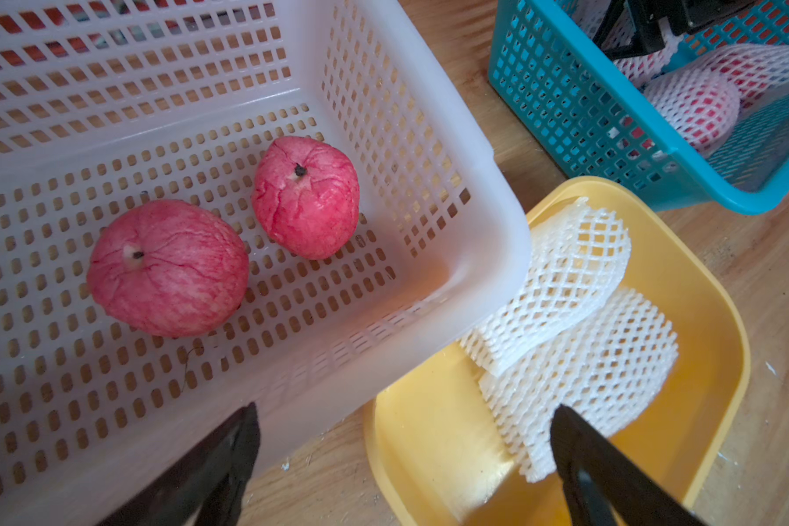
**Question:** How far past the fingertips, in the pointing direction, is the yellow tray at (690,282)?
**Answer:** 118 mm.

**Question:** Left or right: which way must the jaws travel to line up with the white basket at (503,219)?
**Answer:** Right.

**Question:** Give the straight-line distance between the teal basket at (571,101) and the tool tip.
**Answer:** 255 mm.

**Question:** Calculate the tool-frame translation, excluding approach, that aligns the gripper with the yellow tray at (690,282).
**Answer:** Right 206 mm, then down 25 mm.

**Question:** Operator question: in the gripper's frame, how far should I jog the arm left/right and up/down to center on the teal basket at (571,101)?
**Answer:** Right 133 mm, then up 84 mm.

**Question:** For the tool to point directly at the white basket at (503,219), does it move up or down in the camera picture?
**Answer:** Up.

